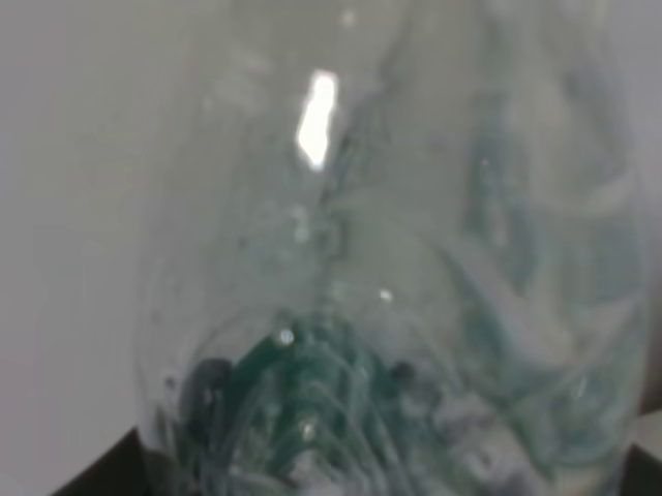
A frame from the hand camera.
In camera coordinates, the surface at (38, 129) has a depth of 25 centimeters.
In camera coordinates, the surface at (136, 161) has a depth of 25 centimeters.
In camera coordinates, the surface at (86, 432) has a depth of 27 centimeters.
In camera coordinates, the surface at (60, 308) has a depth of 25 centimeters.
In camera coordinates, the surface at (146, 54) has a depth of 24 centimeters.
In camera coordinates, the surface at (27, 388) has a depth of 26 centimeters.
